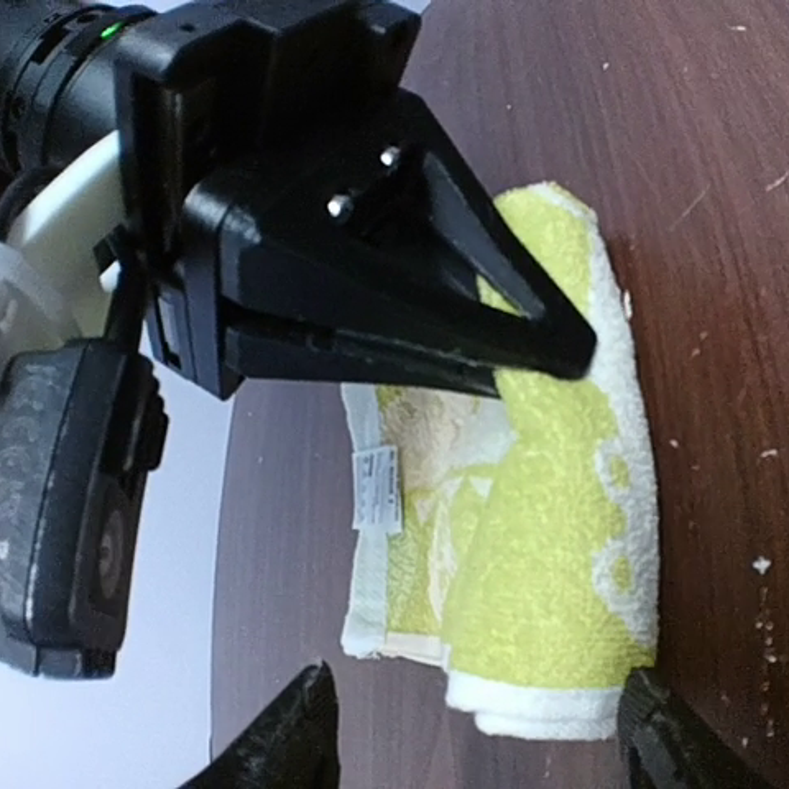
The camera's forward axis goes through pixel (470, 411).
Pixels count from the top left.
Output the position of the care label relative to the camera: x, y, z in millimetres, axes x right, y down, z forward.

(-34, 30, 199)

